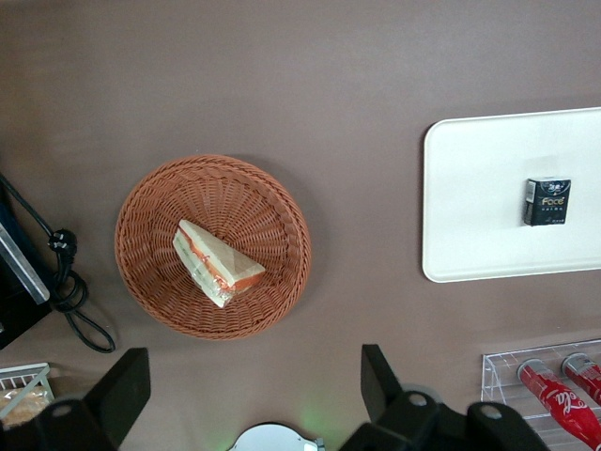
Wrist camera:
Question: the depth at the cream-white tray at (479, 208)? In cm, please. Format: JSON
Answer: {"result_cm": 59}

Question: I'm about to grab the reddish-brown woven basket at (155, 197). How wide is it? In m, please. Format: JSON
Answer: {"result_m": 0.29}

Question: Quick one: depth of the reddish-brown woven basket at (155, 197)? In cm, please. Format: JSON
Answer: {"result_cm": 55}

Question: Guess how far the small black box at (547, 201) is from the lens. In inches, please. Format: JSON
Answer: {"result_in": 22}

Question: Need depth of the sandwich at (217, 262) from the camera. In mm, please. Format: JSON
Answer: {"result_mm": 500}

